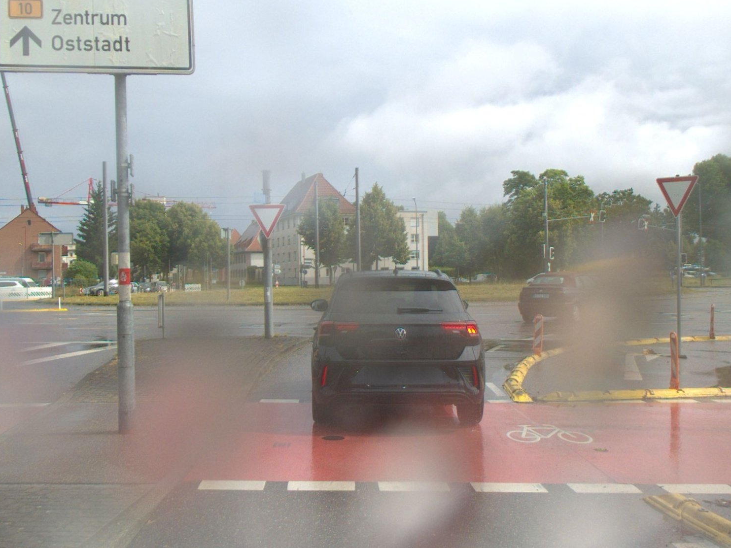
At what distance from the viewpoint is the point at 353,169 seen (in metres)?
18.2

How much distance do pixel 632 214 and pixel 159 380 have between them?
9.28m

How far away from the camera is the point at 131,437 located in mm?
7479

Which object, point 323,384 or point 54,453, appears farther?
point 323,384

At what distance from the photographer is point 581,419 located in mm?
8484

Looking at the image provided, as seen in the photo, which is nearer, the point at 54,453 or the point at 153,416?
the point at 54,453

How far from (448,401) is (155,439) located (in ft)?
9.03

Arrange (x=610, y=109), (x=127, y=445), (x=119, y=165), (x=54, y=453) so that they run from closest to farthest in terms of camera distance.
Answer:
(x=54, y=453) → (x=127, y=445) → (x=119, y=165) → (x=610, y=109)

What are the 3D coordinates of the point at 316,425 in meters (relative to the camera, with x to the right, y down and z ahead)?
(-0.48, 1.40, 7.68)

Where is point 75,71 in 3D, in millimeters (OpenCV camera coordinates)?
(-2776, -1851, 7555)

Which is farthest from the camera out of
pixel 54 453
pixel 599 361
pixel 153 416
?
pixel 599 361

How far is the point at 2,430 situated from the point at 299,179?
48.5ft

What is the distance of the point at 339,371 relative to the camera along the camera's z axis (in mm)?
7576

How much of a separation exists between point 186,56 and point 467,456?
4547 mm

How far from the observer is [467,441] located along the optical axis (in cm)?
747

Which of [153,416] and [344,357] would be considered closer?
[344,357]

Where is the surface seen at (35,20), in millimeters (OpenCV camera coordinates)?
(-1544, -1130, 3686)

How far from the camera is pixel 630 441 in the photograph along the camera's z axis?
740 centimetres

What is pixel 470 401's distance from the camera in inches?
298

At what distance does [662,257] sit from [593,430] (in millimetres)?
8132

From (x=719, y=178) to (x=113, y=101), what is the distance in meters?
11.4

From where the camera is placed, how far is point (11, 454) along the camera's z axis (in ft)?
11.6

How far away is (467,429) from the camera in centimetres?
763
